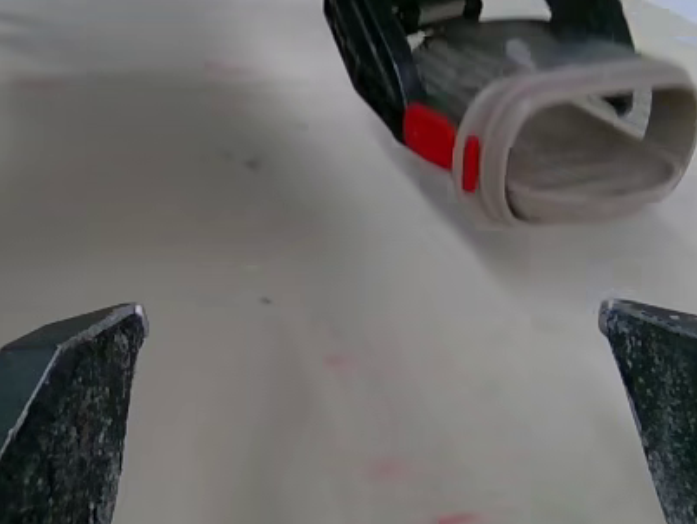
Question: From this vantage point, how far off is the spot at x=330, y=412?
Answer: Close to 17.3 cm.

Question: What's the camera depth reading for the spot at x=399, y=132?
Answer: 21.6 cm.

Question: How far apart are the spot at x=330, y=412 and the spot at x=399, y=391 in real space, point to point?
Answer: Just about 2.2 cm.

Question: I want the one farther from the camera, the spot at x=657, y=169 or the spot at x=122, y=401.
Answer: The spot at x=657, y=169, I'd say.

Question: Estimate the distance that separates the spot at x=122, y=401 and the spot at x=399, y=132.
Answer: I'd say 14.6 cm.

